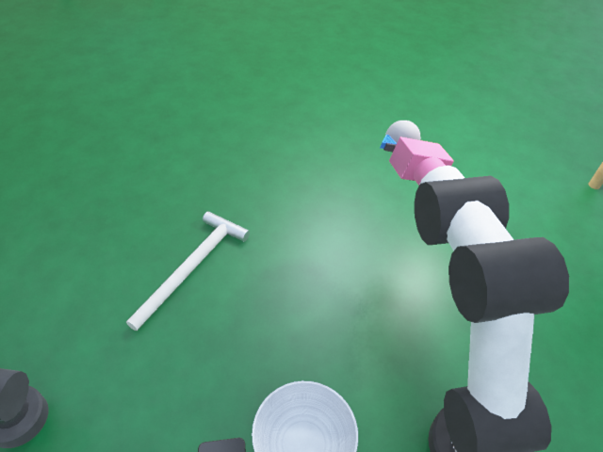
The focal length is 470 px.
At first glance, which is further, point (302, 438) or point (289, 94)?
point (289, 94)

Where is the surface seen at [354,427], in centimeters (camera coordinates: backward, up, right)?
(-72.6, -31.3, 8.2)

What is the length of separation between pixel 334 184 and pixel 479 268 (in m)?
0.649

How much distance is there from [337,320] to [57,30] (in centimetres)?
148.8

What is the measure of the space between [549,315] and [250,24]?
1.417m

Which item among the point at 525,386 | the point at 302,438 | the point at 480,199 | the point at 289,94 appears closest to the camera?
the point at 525,386

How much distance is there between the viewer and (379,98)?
1453 mm

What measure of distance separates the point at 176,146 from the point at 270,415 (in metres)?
0.773

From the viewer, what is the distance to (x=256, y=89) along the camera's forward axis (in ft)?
4.785

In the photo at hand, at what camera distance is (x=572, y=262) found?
1039 mm

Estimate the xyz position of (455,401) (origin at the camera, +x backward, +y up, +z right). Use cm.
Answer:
(-66.9, -25.0, 21.9)

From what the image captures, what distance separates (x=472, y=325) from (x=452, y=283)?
61mm

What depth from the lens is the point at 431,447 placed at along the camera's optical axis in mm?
751

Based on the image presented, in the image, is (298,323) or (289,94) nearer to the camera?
(298,323)

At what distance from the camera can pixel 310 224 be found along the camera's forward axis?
42.70 inches

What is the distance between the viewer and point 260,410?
2.420ft

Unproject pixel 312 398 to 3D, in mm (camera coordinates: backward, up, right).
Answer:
(-783, -288, 18)

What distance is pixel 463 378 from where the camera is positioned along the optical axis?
2.776 feet

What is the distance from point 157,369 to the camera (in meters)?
0.835

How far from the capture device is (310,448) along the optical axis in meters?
0.751

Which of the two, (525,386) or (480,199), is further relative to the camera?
(480,199)

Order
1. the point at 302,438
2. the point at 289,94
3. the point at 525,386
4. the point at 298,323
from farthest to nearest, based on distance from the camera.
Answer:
the point at 289,94
the point at 298,323
the point at 302,438
the point at 525,386

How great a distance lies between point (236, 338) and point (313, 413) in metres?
0.200
